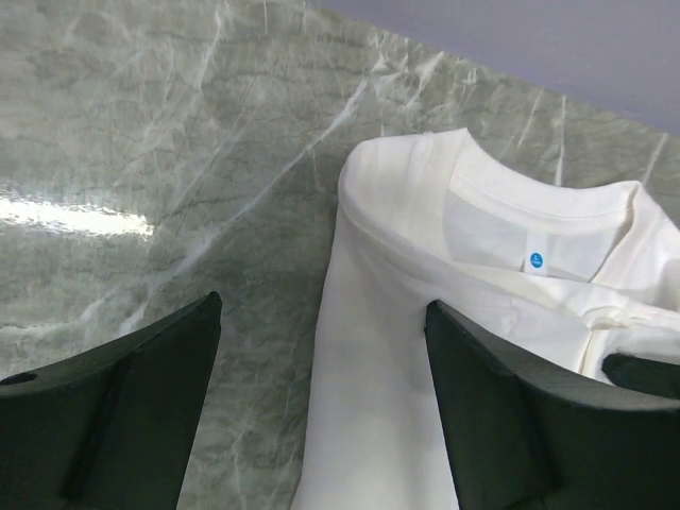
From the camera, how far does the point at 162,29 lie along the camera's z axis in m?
0.166

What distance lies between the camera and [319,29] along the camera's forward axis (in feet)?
0.617

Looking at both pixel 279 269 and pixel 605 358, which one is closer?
pixel 279 269

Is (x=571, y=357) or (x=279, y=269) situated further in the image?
(x=571, y=357)

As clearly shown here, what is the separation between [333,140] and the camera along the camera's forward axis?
195 mm

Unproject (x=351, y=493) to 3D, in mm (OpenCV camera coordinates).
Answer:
(5, 100, 175)

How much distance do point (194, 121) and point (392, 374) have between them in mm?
134

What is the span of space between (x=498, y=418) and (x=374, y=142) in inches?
5.74

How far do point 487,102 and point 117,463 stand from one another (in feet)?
0.739

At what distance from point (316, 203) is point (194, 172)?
0.055 metres

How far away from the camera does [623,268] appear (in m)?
0.270

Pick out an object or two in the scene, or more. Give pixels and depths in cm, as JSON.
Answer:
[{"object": "polished table", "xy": [265, 160], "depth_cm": 18.6}]

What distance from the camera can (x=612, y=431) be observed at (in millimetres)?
49

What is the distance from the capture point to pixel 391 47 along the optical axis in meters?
0.201

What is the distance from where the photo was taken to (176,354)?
0.111 meters

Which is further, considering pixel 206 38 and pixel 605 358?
pixel 605 358

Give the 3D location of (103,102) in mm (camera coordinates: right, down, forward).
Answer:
(-92, -61, 162)

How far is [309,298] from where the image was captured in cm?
19.9
